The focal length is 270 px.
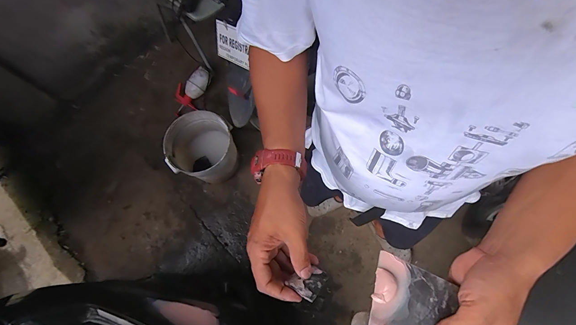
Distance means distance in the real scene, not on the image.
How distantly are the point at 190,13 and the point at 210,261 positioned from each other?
1.20 m

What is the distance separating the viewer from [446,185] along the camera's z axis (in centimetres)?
33.6

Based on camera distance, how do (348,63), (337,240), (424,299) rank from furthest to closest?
(337,240) > (424,299) > (348,63)

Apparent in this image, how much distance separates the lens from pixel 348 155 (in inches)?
15.41

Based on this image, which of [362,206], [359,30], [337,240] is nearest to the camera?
[359,30]

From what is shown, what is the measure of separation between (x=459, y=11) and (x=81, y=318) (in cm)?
89.0

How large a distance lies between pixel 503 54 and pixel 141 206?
5.320 feet

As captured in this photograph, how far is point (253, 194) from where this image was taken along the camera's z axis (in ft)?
4.53

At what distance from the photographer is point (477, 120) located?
238 millimetres

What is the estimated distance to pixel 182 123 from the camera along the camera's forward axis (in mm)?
1289

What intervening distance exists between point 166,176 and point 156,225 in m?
0.27

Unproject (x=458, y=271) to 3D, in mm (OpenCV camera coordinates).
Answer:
(205, 131, 325)

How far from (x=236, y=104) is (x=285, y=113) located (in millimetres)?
760

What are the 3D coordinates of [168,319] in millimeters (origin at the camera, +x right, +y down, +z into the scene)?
(-286, 374, 643)

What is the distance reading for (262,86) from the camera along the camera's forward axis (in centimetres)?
38.0

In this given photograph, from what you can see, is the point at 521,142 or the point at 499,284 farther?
the point at 499,284

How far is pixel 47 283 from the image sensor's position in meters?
1.39

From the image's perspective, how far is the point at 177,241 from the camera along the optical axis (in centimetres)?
141.7

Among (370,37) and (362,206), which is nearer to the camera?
(370,37)

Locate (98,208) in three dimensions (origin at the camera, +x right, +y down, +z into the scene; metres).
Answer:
(-1.056, 0.257, 1.502)

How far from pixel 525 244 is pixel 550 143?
4.73 inches

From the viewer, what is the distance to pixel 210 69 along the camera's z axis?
162.9 cm

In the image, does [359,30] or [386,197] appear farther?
[386,197]
